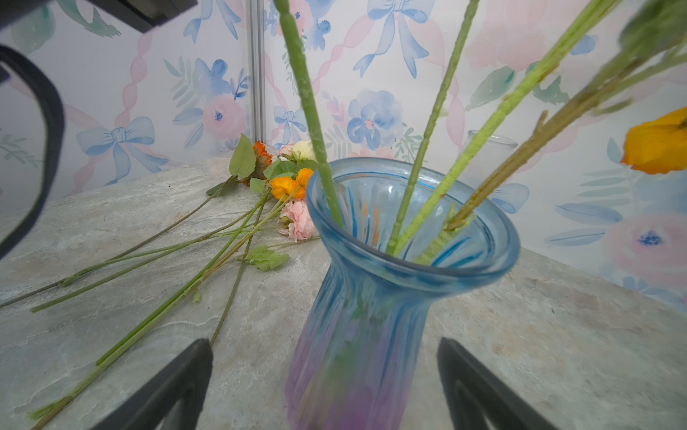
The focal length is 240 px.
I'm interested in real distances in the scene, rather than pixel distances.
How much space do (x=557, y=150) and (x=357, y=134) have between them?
0.411 meters

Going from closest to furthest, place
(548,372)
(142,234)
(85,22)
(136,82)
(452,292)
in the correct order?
(452,292)
(548,372)
(142,234)
(85,22)
(136,82)

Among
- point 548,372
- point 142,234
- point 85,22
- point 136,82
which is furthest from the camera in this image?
point 136,82

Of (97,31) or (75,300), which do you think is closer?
(75,300)

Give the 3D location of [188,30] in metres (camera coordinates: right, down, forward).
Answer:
(-0.324, -0.409, 0.571)

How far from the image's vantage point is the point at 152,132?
585mm

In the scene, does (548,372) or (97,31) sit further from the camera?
(97,31)

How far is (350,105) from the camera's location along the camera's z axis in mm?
636

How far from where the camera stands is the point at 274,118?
79.5 cm

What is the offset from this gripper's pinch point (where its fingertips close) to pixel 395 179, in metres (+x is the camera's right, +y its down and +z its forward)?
(0.048, -0.073, 0.067)

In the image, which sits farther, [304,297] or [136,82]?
[136,82]

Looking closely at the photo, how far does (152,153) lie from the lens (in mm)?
604

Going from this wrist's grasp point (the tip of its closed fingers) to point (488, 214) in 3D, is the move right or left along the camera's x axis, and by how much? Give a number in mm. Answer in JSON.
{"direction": "right", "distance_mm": 84}

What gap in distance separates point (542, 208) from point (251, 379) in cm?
59.2

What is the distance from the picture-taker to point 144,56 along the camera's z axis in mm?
521

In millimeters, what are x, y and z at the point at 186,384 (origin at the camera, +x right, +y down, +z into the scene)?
(-44, 51, 77)

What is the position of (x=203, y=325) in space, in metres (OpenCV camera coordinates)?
(-0.145, 0.124, 0.288)

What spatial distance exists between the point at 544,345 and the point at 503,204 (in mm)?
286

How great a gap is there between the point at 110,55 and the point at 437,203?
2.158 ft

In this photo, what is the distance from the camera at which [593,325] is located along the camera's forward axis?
0.358m

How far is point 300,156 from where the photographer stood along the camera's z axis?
1.754 ft

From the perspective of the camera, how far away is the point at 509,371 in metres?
0.289

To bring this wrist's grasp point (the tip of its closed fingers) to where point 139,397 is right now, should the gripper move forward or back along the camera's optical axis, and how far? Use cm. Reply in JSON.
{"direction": "back", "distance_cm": 2.9}

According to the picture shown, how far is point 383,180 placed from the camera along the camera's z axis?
160mm

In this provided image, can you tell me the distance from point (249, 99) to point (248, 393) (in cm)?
76.4

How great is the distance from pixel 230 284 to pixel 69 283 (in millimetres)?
198

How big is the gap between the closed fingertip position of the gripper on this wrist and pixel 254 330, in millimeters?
228
